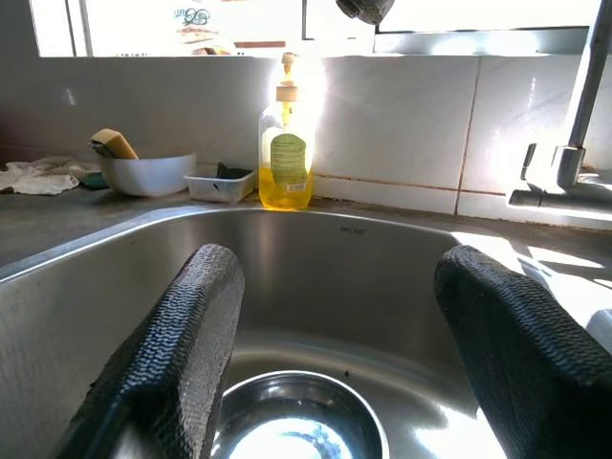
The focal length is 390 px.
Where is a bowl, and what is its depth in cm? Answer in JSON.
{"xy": [158, 176], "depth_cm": 51.3}
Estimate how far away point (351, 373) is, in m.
0.470
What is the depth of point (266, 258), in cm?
49.6
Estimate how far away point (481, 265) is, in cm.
8.7
